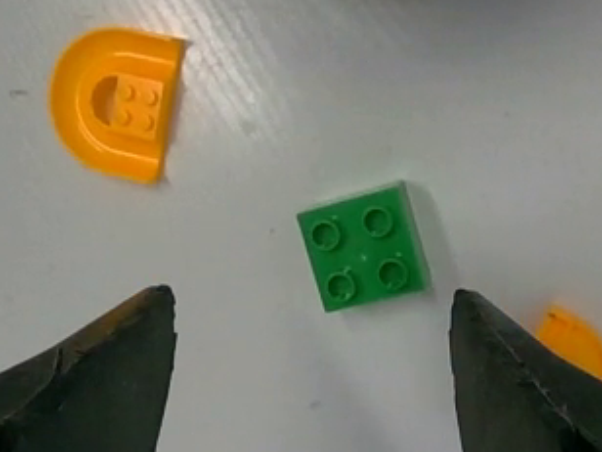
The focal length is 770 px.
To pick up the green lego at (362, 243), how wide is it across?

3.2 centimeters.

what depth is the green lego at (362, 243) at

22.8 centimeters.

